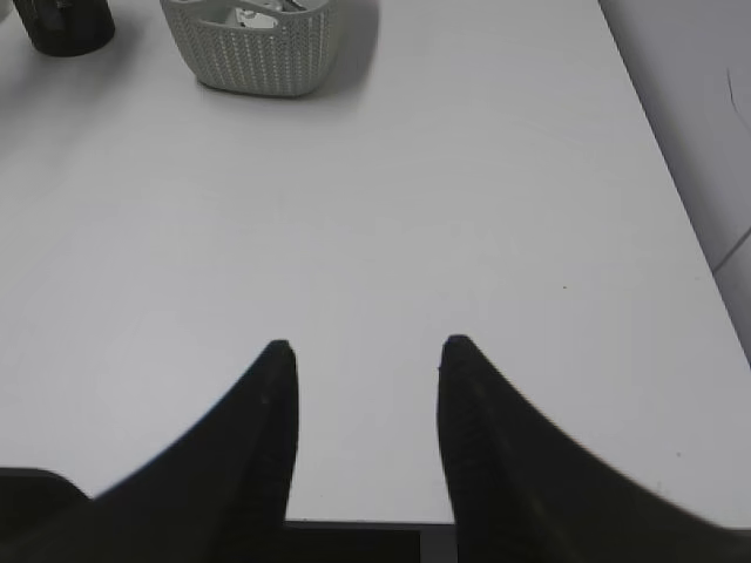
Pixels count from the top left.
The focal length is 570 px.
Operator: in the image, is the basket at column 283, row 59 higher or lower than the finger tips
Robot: higher
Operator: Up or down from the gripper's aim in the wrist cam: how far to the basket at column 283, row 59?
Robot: 2.6 centimeters up
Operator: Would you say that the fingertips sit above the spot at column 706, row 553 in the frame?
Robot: yes
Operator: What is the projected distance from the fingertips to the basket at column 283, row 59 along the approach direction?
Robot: around 41.0 centimeters
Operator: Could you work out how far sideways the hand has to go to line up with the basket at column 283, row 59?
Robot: 6.6 centimeters to the left
